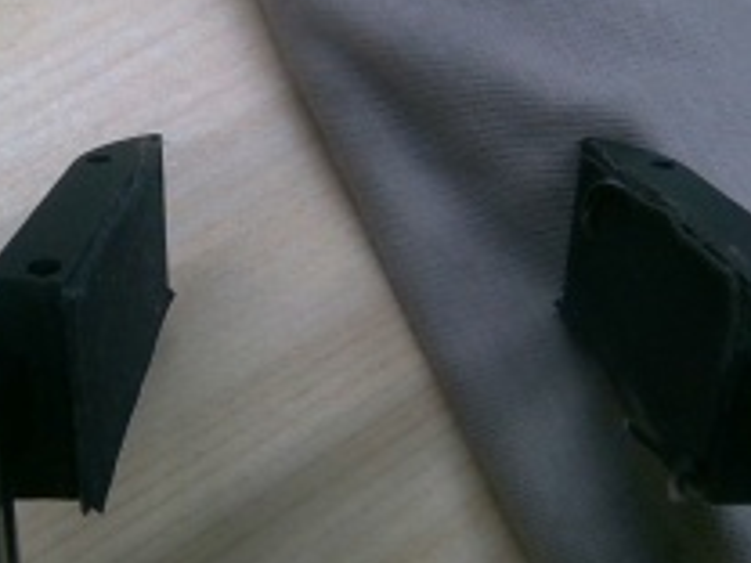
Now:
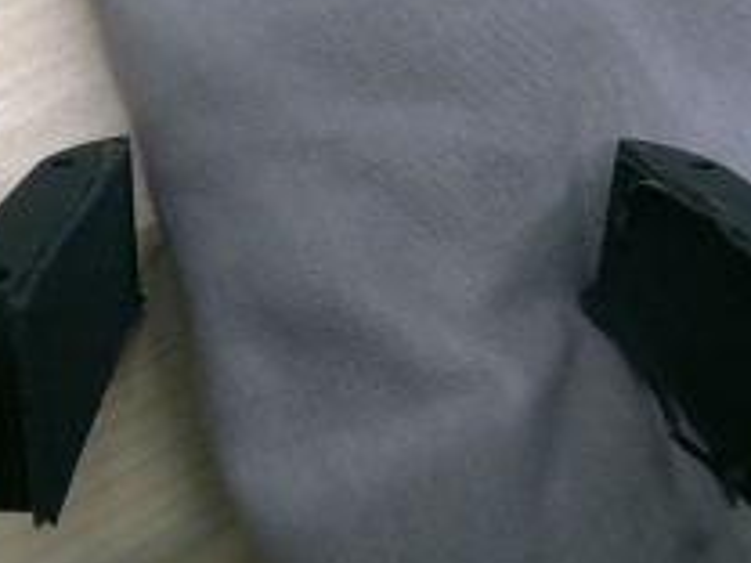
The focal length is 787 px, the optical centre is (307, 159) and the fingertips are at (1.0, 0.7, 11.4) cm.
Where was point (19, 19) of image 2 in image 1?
[193, 43]
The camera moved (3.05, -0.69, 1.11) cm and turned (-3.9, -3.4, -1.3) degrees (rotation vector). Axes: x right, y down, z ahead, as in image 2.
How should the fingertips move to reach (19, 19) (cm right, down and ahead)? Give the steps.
Match in image 1: (193, 43)
Lens distortion: small
With the camera's turn undone = (193, 43) rotated by (3.9, 3.4, 1.3) degrees = (242, -13)
Shift in x = 242 − 19 = 223 px
Pixels from centre = 242 − 307 = -65 px
Depth = (focal length × move right − pixels from centre × move ahead) / shift = (787 × 3.05 − (-65) × 1.11) / 223 = (2400.35 − (-72.15)) / 223 = 2472.5 / 223 = 11.1 cm
Right of the camera = (x − centre x) × depth / focal length = (19 − 307) × 11.1 / 787 = -4.1 cm
Down from the camera = (y − centre y) × depth / focal length = (19 − 159) × 11.1 / 787 = -2.0 cm
From the fingertips = (right, down, depth) − fingertips = (-4.1, -2.0, 11.1) − (1.0, 0.7, 11.4) = (-5.1, -2.7, -0.3) cm
Would the fingertips close on that exact spot? no
